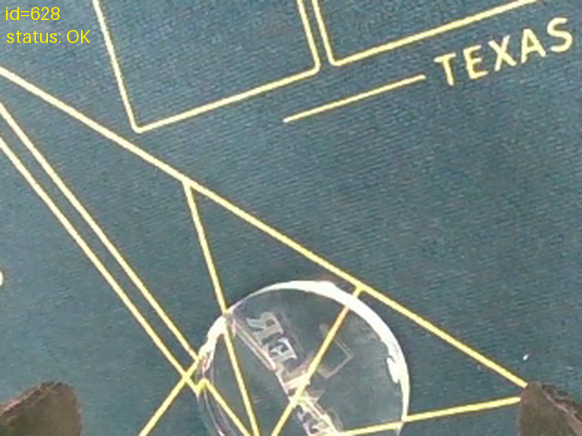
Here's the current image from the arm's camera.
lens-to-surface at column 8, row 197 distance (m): 0.256
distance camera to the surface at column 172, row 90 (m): 0.235
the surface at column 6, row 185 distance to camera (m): 0.256
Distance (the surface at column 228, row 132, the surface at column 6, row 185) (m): 0.077
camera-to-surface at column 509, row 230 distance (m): 0.209
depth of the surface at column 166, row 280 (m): 0.244
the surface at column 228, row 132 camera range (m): 0.231
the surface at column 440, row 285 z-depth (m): 0.217
